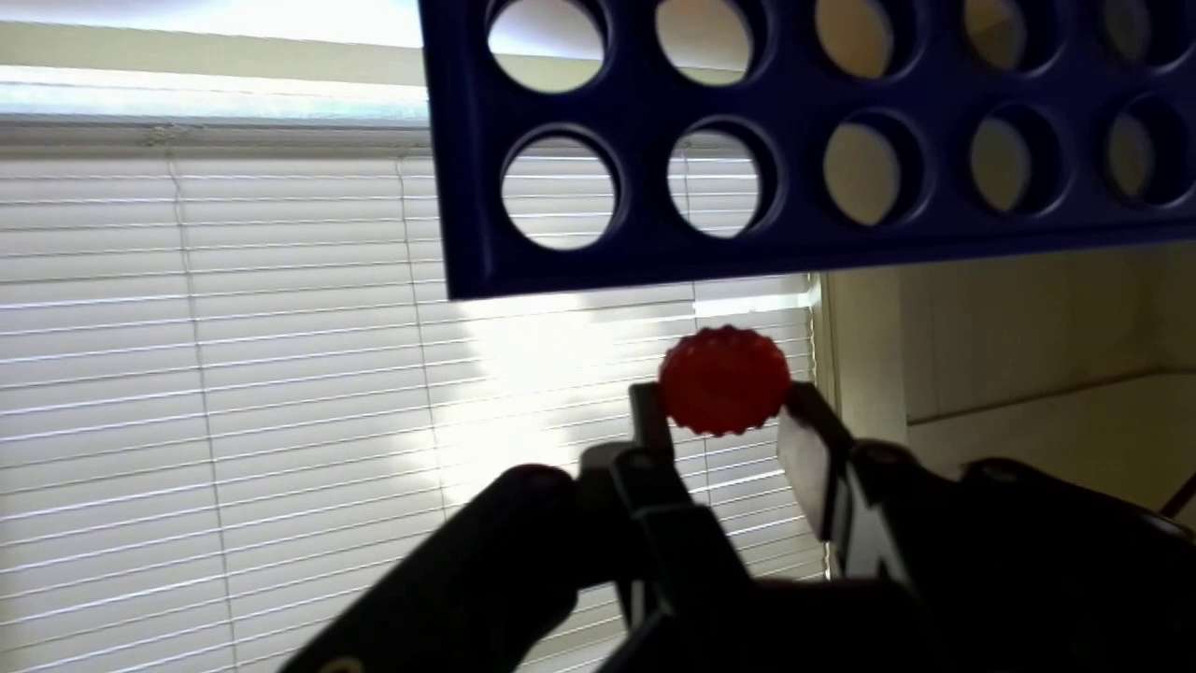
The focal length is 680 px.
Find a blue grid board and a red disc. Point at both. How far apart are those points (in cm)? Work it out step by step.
Blue grid board: pixel (637, 106), depth ≈ 14.9 cm
Red disc: pixel (724, 367), depth ≈ 15.6 cm
Offset in the image plane ≈ 6.1 cm
Depth offset = 15.6 − 14.9 = 0.7 cm
Distance = √(offset in the image plane² + depth offset²) = √(6.1² + 0.7²) = 6.1 cm
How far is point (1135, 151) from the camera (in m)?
0.170
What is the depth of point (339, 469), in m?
0.675
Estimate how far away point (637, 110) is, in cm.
15.0
